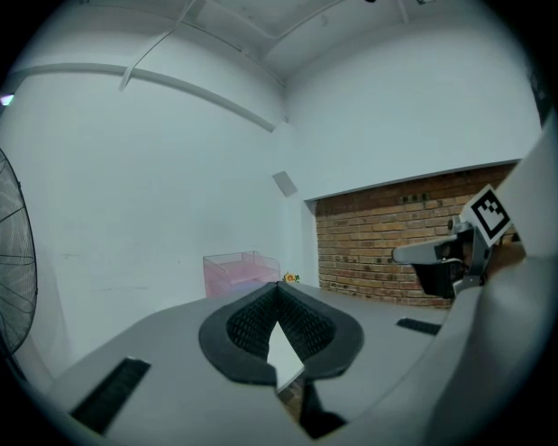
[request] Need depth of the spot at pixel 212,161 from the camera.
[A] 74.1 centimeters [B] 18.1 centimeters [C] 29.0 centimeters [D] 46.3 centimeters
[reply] [A]
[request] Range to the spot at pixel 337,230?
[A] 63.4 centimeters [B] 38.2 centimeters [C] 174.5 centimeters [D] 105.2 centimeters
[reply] [D]
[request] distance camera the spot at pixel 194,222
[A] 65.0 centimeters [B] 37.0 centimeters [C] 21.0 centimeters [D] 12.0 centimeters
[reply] [A]
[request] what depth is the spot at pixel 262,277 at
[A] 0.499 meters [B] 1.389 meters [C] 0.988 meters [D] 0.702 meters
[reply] [A]
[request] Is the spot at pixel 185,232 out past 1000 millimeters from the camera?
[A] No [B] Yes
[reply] [A]
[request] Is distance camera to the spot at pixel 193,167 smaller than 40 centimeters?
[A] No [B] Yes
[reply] [A]
